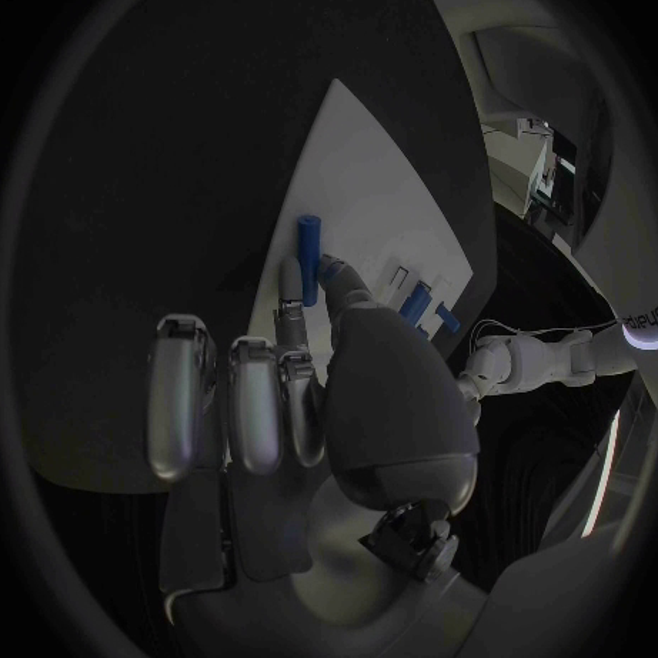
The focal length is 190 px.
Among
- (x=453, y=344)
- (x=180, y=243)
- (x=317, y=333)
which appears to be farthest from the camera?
(x=453, y=344)

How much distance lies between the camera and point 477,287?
16.05 inches

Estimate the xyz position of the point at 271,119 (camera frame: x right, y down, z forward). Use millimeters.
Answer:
(-30, -89, 75)

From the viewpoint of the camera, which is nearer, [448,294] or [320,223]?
[320,223]

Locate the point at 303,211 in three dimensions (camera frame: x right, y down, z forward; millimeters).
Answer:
(-16, -60, 112)

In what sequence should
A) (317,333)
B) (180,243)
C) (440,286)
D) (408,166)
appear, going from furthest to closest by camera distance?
(440,286) > (317,333) > (408,166) > (180,243)

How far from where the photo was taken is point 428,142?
0.123 metres

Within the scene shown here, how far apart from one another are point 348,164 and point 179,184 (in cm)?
10.2

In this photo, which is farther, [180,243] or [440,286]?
[440,286]

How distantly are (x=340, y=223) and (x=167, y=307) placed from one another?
5.11 inches

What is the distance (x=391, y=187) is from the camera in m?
0.132

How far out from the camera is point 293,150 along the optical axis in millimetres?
90

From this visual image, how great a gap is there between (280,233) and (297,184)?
2.7 cm

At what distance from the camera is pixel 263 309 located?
14.0 centimetres

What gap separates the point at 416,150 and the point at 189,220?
17.0 cm

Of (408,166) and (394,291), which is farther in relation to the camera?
(394,291)

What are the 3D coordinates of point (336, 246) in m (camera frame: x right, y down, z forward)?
(0.006, -0.050, 0.140)

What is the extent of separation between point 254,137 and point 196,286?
0.081 meters

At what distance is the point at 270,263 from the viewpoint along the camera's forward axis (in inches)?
4.82

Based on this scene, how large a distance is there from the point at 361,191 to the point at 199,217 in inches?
4.24

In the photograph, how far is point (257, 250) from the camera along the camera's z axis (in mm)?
115

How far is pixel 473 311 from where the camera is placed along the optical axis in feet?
1.686

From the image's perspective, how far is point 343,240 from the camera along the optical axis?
140 millimetres
